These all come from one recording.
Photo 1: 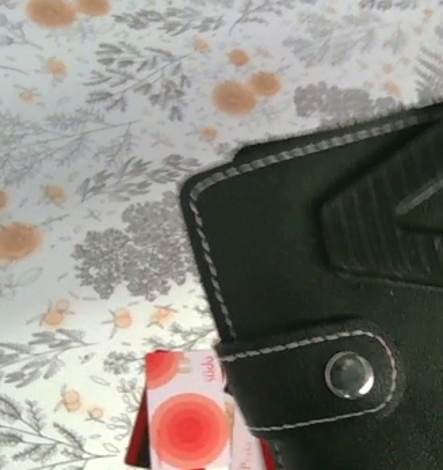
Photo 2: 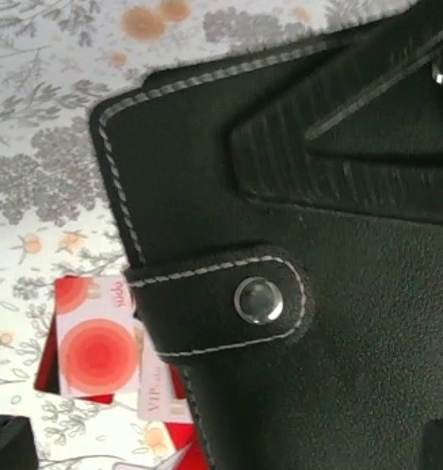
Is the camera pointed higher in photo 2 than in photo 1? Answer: no
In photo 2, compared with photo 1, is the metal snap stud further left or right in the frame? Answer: left
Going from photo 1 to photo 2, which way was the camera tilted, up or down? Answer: down
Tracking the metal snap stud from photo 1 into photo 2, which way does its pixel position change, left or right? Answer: left
